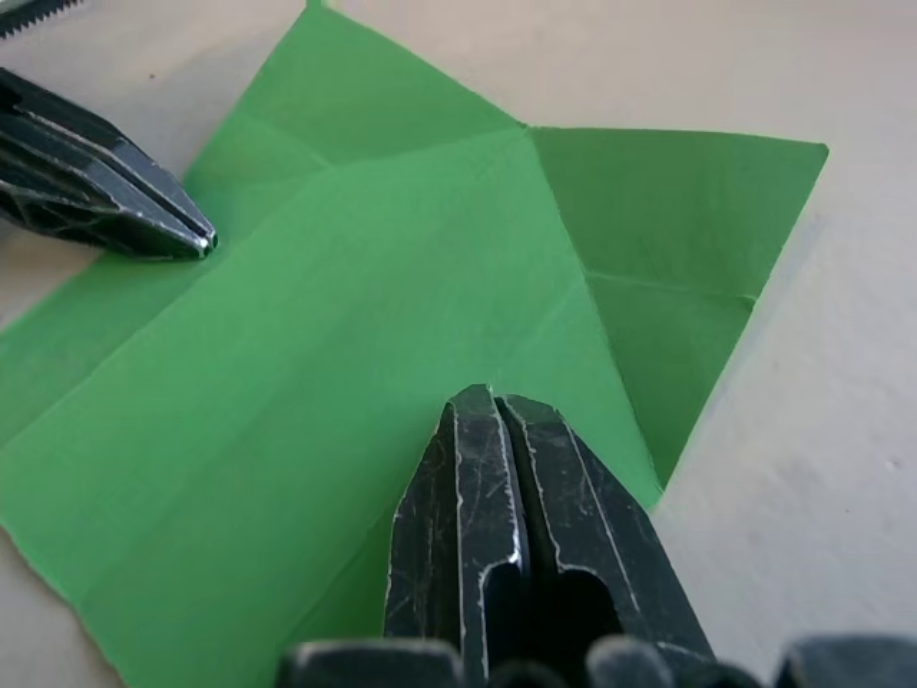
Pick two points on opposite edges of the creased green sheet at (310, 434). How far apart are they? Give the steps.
True size ≈ 14.4 cm
Opposite edges: (106, 652), (597, 131)
Apparent size = √((597 − 106)² + (652 − 131)²) = 716 px
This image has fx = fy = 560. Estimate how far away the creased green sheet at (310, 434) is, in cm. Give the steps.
Distance = focal length × true size ÷ apparent size = 560 × 14.4 ÷ 716 = 11.3 cm
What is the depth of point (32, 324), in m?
0.134
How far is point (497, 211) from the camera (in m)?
0.129
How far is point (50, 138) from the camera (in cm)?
12.5
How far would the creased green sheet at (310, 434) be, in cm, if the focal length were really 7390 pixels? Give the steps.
Distance = focal length × true size ÷ apparent size = 7390 × 14.4 ÷ 716 = 148.6 cm
